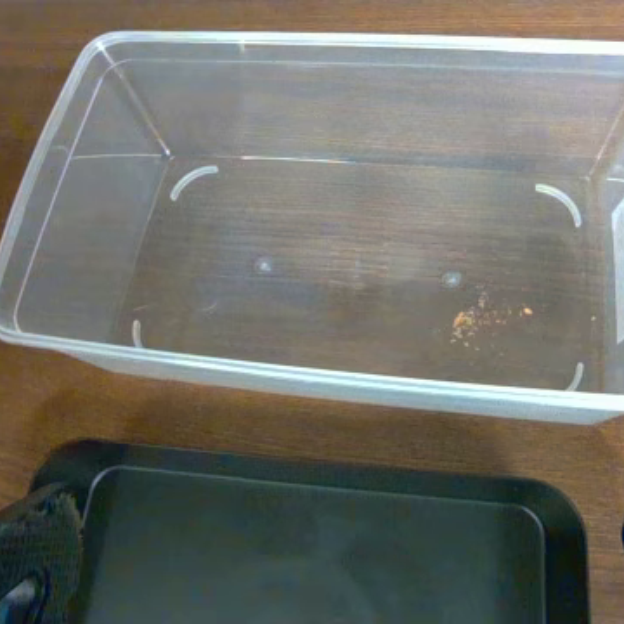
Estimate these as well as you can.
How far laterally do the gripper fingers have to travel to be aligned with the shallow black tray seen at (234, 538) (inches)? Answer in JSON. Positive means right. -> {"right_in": -2.6}
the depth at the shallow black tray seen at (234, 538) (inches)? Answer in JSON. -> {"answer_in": 11.8}
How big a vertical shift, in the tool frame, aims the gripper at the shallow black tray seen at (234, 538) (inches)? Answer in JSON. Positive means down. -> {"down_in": 6.6}
